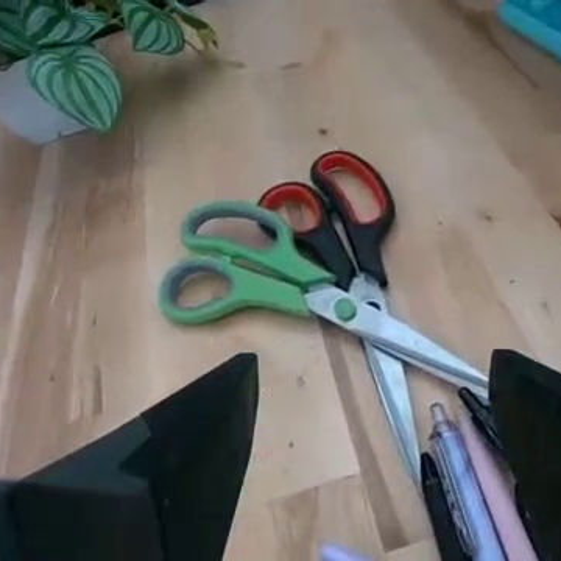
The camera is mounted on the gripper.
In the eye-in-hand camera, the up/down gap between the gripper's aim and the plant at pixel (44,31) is 3.8 inches up.
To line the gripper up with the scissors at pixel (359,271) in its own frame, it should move 0.3 inches to the right and 1.2 inches down.
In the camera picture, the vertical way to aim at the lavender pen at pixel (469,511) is down.
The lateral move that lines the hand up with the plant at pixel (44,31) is 7.5 inches to the left.
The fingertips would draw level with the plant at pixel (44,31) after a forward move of 10.3 inches.
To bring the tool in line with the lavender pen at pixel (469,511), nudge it right.
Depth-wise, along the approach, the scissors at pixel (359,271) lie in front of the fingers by 6.0 inches.
